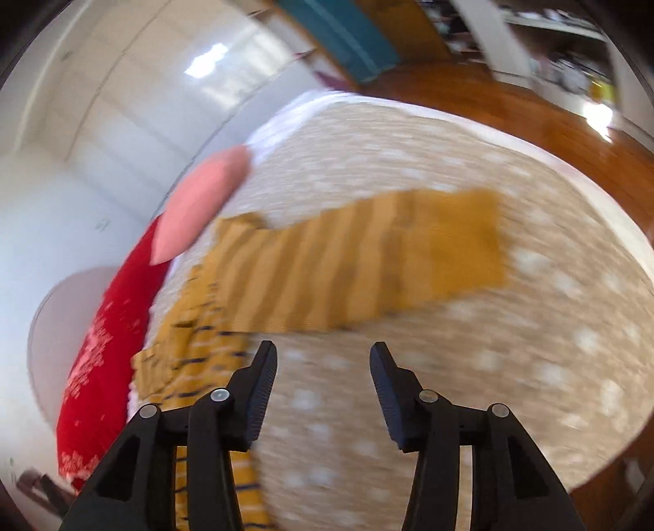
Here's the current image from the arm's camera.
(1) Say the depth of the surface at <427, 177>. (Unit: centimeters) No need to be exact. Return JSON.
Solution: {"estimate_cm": 19}
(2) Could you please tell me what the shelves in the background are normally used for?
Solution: Shelves are normally used for storing or displaying things.
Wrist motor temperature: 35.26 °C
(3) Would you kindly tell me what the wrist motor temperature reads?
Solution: 35.26 °C
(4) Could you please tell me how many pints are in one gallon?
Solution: Eight pints
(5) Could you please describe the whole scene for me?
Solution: A striped mustard-yellow garment lies on a bed with a beige patterned cover, next to a red cushion and a pink one. Two black gripper fingers reach in from the bottom of the view. Around the bed there is a wooden floor, with open white shelves in the background.
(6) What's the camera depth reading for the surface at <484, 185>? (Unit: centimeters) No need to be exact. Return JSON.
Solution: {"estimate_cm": 15}
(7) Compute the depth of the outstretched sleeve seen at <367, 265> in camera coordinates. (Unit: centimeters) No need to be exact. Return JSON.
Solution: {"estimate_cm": 18}
